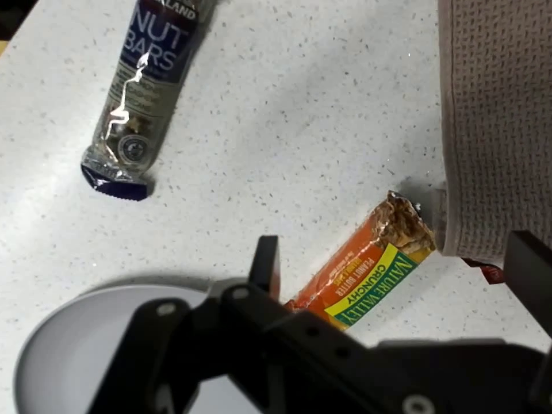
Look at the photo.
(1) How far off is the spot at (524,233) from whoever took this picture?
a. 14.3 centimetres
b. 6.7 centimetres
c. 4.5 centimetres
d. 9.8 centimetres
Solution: a
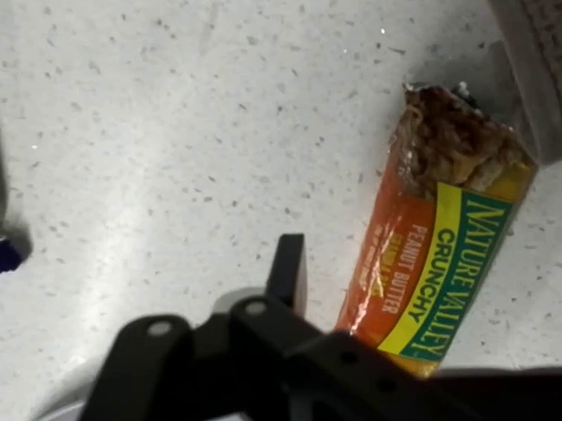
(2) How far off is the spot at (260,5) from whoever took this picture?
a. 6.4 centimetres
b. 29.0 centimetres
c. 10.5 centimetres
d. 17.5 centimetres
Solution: d
